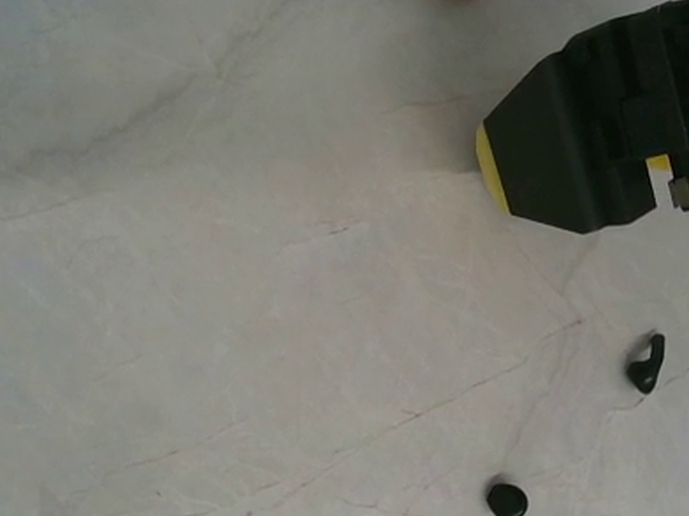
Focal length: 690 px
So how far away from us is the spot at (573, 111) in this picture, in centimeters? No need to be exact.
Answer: 23
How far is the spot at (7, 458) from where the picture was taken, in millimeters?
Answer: 215
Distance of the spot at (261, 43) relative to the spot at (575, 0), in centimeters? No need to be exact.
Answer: 17
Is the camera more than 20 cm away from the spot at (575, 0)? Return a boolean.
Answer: True
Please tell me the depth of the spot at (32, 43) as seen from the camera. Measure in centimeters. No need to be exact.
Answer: 24
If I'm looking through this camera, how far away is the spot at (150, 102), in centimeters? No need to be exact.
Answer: 25
